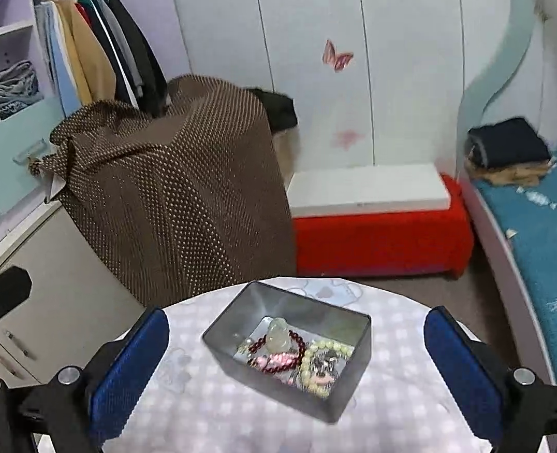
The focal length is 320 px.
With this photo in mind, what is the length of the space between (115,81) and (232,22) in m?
0.53

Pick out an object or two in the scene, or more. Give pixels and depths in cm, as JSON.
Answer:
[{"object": "red bench", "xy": [384, 234], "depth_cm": 112.9}, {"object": "round table", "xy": [245, 452], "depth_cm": 25.2}]

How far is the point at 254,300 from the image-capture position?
0.37 m

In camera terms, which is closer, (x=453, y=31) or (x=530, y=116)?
(x=453, y=31)

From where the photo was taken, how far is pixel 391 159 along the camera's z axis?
1.32 m

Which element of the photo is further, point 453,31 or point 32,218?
point 453,31

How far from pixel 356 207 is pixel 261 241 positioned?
0.39 m

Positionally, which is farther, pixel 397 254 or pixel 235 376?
pixel 397 254

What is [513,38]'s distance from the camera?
2.762 ft

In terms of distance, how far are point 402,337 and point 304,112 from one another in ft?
3.74

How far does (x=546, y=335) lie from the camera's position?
0.50 meters

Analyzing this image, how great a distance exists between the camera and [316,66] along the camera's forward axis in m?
1.16

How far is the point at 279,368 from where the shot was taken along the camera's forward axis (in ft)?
1.07

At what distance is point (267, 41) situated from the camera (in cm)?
113.5

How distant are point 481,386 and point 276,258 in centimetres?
101.5

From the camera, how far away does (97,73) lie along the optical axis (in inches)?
34.43

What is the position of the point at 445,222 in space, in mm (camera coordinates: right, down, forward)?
(605, -12, 1047)

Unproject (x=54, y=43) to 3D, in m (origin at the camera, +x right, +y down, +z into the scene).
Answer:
(-0.742, -0.582, 0.719)
